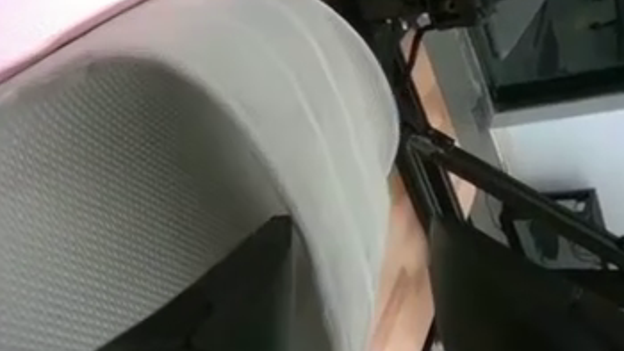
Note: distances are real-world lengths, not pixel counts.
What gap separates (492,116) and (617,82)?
70.8 centimetres

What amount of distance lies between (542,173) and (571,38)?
821 mm

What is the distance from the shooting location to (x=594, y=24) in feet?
10.550

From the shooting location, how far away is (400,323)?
620 millimetres

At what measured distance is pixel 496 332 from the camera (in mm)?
76

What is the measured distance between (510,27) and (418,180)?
15.00 inches

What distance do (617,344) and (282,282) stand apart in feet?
0.148

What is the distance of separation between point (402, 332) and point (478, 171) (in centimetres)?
18.9

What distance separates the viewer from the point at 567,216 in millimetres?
604

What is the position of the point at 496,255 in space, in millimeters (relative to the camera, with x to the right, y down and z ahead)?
(27, 11, 85)

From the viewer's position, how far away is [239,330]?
0.065 metres

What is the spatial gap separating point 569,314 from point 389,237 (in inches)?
22.73

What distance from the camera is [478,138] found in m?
3.596

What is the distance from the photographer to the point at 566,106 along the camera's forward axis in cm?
336.0

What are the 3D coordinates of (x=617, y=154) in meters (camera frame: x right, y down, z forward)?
(1.723, -0.124, 3.285)

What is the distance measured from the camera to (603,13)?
3.179 meters

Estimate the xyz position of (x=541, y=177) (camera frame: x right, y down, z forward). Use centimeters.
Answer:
(139.6, 0.6, 356.3)

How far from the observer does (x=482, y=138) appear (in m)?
3.607
